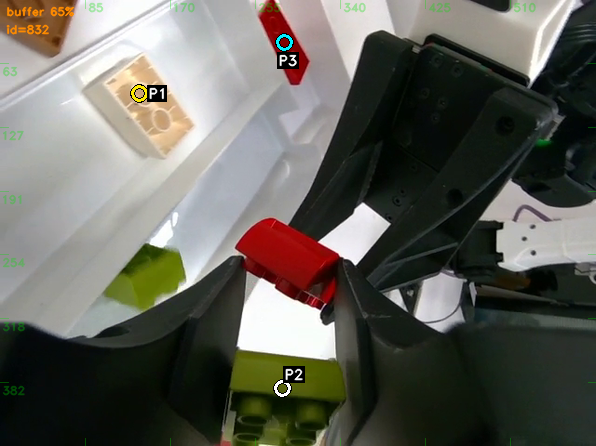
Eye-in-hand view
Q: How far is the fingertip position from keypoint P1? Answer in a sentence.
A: From the end effector fingertips to keypoint P1 it is 124 millimetres.
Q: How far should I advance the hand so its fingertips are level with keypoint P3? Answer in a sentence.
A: In the gripper's forward direction, the gap from the tips to keypoint P3 measures 228 millimetres.
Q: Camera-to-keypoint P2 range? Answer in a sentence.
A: The depth of keypoint P2 is 96 millimetres.
